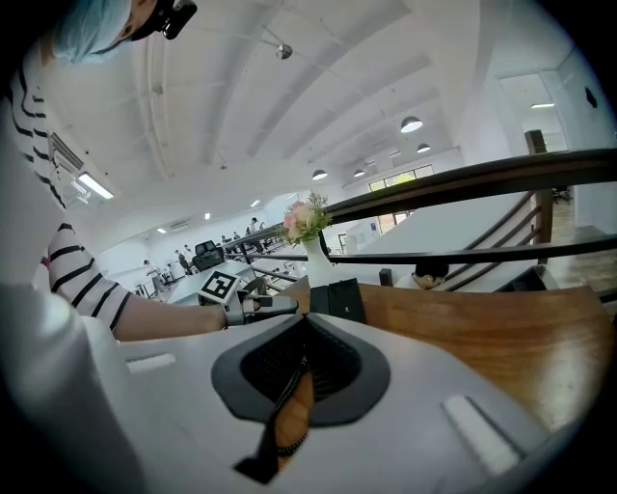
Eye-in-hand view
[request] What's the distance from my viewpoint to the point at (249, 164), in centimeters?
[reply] About 501 centimetres
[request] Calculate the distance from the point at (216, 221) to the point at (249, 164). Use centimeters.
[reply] About 271 centimetres
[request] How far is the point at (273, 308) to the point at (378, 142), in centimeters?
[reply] About 698 centimetres
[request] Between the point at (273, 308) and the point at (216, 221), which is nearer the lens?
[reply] The point at (273, 308)
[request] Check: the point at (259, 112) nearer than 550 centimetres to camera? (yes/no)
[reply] Yes
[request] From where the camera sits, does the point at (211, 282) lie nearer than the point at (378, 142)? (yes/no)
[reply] Yes
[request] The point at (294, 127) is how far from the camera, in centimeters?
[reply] About 402 centimetres
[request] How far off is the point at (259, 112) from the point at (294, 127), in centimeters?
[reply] About 133 centimetres
